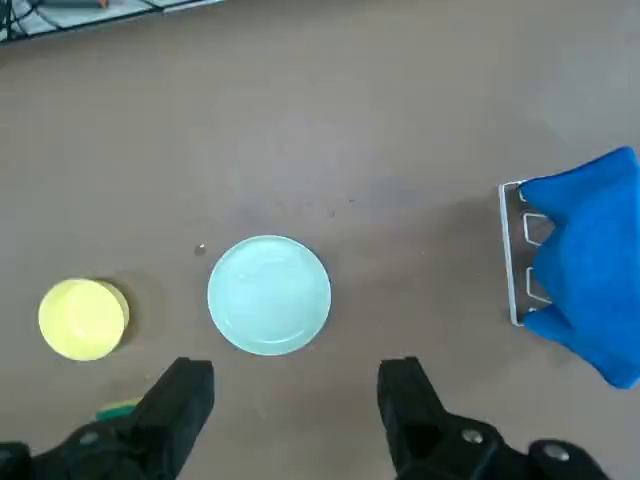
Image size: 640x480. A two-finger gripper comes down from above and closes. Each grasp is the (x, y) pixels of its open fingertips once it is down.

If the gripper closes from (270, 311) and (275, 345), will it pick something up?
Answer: No

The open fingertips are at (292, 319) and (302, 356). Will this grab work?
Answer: Yes

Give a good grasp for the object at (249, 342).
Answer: [[305, 308], [331, 318]]

